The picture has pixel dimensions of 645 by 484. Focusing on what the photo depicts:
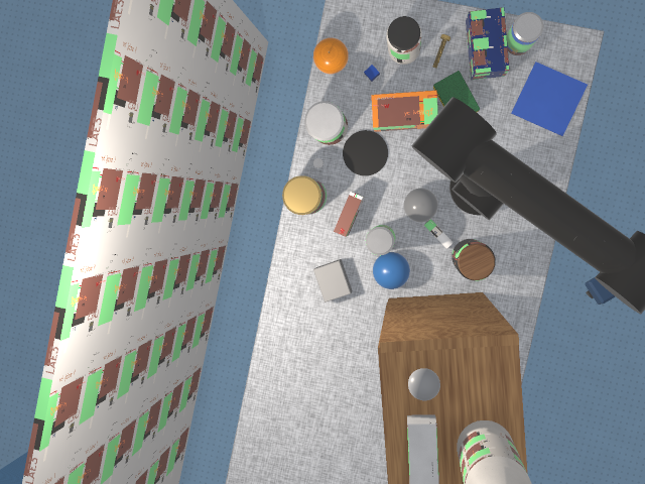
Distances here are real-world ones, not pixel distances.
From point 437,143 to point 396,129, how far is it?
0.436m

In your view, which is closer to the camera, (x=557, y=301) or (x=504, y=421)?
(x=504, y=421)

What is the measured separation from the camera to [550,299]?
2.411 metres

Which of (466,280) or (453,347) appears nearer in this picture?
(453,347)

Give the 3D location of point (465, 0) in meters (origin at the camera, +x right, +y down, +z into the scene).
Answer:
(0.442, -0.748, 2.394)

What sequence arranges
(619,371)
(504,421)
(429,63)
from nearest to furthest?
(504,421)
(429,63)
(619,371)

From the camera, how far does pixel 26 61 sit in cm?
255.7

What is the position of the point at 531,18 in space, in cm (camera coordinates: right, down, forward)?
(37.0, -39.5, 136.8)

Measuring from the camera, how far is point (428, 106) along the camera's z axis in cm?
144.5

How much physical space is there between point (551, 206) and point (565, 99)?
0.474 meters

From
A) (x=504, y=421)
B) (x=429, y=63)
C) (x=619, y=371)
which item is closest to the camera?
(x=504, y=421)

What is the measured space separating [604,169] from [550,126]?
0.970 meters

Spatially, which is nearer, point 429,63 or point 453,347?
point 453,347

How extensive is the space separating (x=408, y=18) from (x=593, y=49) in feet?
1.258

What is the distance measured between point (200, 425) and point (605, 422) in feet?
4.249

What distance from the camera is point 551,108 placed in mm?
1499

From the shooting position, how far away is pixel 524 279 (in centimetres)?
152.4

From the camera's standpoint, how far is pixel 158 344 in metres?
1.972

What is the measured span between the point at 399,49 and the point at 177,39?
1.641 ft

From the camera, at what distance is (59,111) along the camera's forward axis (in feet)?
8.377

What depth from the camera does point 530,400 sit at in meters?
2.433

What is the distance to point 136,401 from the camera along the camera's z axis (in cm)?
188.8

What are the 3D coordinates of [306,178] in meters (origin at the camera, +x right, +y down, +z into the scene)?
(-0.029, -0.118, 1.450)
